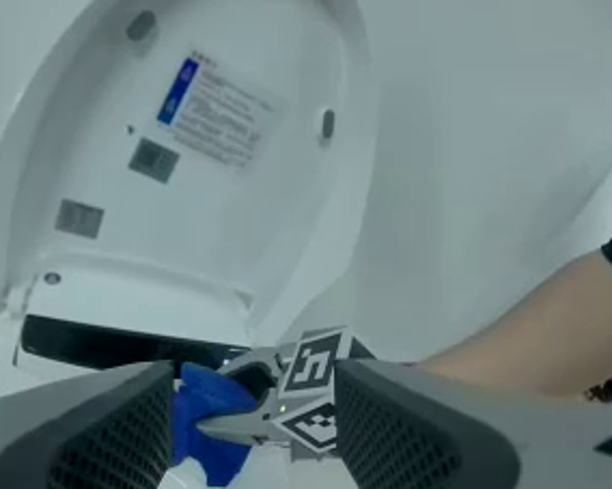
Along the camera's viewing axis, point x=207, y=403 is 342 millimeters out.
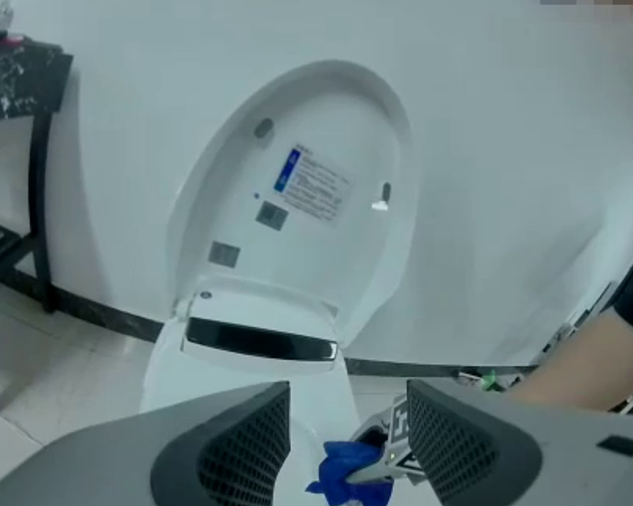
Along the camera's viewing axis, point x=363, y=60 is 382 millimeters out.
